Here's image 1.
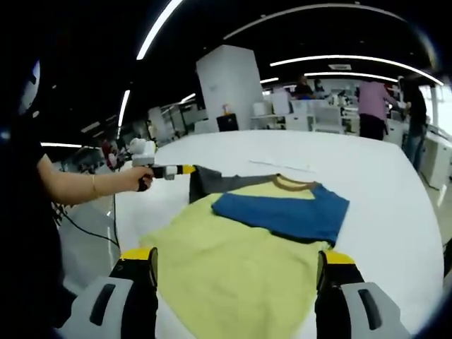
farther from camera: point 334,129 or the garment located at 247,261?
Point 334,129
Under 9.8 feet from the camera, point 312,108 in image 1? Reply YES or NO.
YES
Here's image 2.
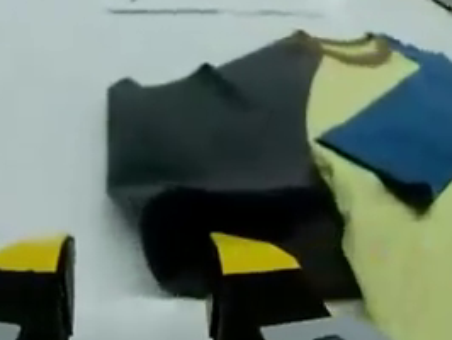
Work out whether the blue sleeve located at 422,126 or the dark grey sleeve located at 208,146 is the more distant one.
The blue sleeve
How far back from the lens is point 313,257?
About 0.6 feet
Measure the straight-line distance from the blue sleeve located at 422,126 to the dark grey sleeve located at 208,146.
About 0.6 feet
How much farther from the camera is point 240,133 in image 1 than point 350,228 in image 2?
3.6 feet
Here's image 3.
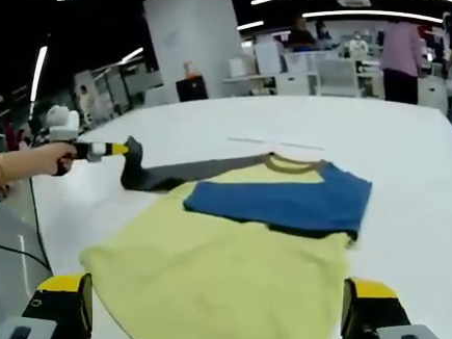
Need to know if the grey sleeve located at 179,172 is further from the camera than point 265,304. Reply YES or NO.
YES
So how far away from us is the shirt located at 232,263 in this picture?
About 0.8 feet
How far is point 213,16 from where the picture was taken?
About 9.2 feet
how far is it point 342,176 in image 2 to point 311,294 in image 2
About 0.4 feet
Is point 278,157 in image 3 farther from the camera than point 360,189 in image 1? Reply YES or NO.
YES
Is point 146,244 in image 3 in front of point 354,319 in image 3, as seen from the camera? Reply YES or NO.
NO
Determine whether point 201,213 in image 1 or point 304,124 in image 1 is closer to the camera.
Point 201,213 in image 1
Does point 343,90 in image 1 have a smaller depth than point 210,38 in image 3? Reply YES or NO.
NO
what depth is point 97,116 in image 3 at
About 14.9 feet
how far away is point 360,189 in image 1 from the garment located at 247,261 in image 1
About 1.2 feet
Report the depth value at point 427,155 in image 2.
About 0.8 feet
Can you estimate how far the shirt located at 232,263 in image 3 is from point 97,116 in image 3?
About 17.9 feet
